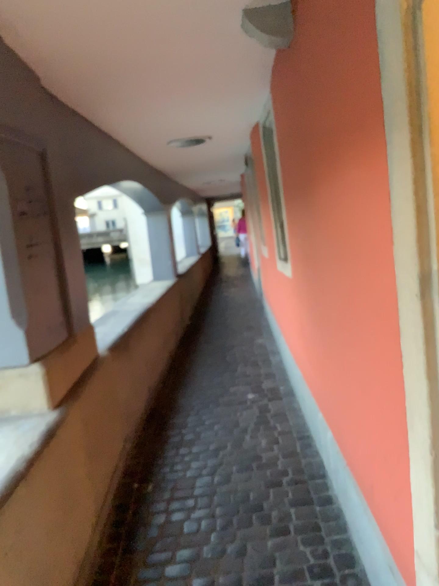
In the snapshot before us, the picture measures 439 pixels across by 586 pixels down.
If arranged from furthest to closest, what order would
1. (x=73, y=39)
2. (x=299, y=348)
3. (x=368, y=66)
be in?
(x=299, y=348), (x=73, y=39), (x=368, y=66)

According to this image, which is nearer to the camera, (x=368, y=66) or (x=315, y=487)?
(x=368, y=66)

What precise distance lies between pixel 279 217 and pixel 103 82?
1.71 m

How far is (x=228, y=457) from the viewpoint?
9.14 feet

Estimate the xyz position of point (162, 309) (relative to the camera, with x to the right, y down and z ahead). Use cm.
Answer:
(-56, 23, 495)

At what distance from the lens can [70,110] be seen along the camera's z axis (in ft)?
9.07

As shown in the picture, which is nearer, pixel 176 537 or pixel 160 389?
pixel 176 537

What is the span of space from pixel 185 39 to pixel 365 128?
3.93ft

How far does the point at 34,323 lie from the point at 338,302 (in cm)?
123

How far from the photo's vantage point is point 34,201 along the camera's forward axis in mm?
2131

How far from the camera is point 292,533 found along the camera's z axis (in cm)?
208

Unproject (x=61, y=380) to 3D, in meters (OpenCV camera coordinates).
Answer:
(-0.70, 0.41, 2.19)

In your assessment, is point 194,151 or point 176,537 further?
point 194,151

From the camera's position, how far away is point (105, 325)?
3.51 m

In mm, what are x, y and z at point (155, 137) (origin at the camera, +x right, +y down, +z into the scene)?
(-489, -1157, 3822)

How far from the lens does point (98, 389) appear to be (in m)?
2.56

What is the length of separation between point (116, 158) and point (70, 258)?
1378 mm

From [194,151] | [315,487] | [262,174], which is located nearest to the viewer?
[315,487]

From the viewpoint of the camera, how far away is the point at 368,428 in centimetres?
151

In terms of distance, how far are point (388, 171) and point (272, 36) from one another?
115cm

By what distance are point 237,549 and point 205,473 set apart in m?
0.65

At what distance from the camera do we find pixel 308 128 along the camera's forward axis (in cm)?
184

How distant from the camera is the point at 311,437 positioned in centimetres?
279
